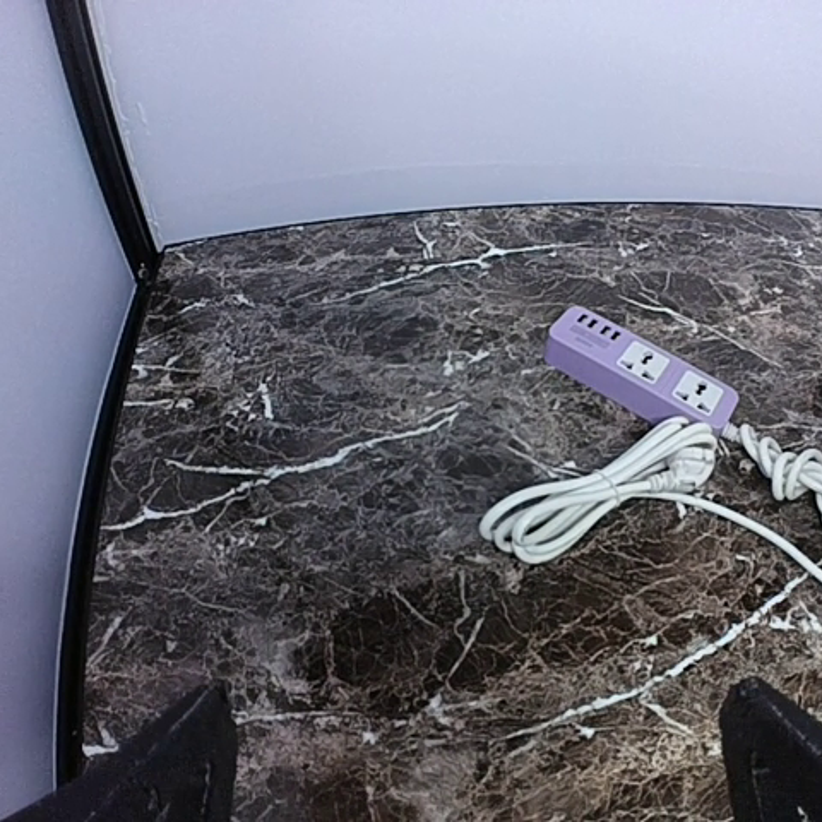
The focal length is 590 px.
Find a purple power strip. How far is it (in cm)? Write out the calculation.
Location: (591, 350)
Edges: (552, 329), (725, 423)
Span in the image = sqrt((725 - 552)^2 + (423 - 329)^2) = 197 px
Actual span ≈ 15.5 cm
Distance from the camera = focal length * actual span / span in the image = 590 * 15.5 / 197 = 46.4 cm
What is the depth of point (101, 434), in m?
0.472
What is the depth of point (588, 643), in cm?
33.8
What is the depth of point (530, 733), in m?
0.302
